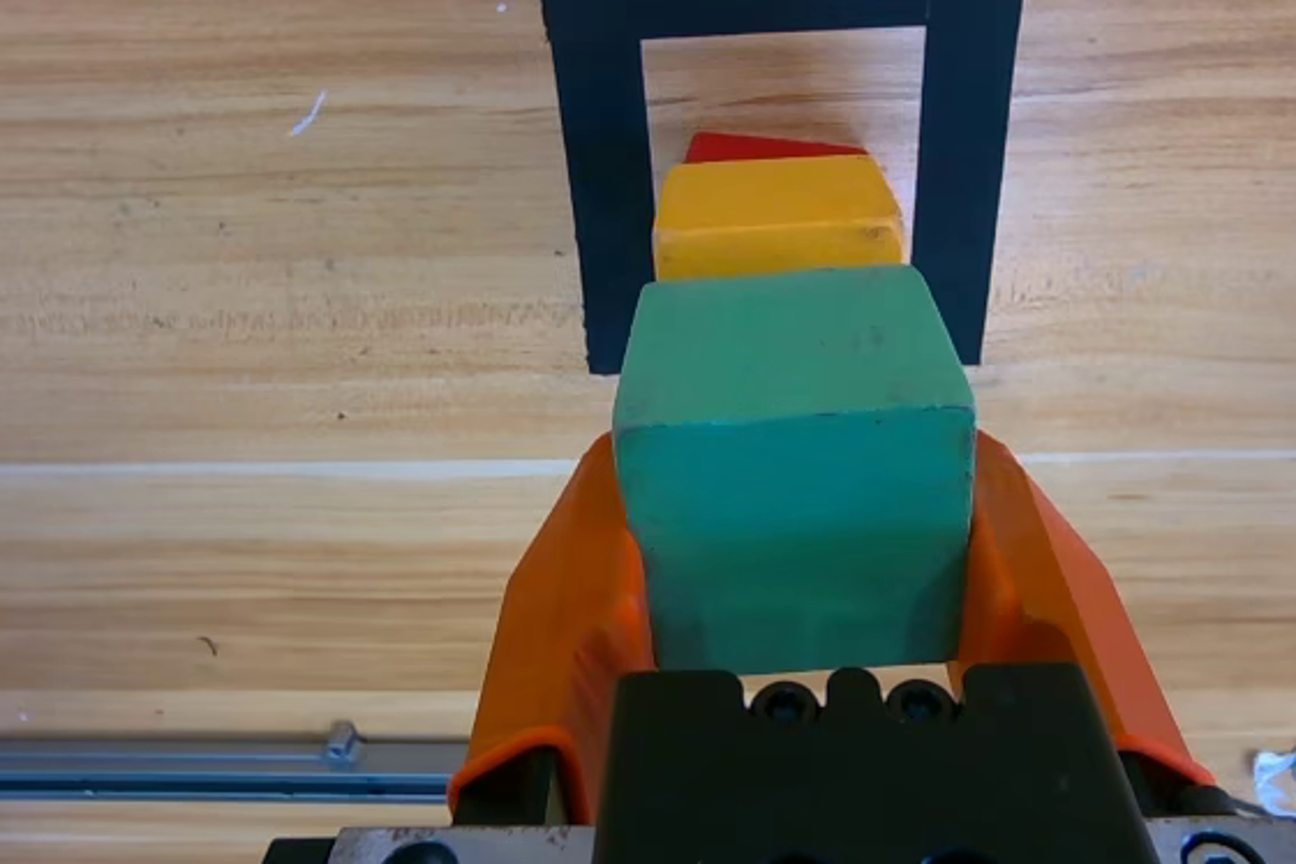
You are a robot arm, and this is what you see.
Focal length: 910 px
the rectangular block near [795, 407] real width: 4.2 centimetres
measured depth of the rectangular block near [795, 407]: 10.6 centimetres
